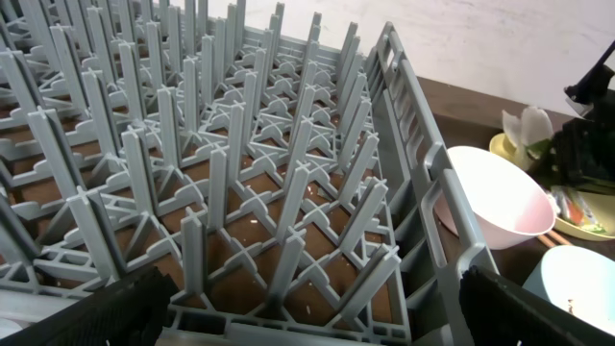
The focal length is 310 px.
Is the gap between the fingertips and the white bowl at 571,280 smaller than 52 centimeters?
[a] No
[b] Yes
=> b
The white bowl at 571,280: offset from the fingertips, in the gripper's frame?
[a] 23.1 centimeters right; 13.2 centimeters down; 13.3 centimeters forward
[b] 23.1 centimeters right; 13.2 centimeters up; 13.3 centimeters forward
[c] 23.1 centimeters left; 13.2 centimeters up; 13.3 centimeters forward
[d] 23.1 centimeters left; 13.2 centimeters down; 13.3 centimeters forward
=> a
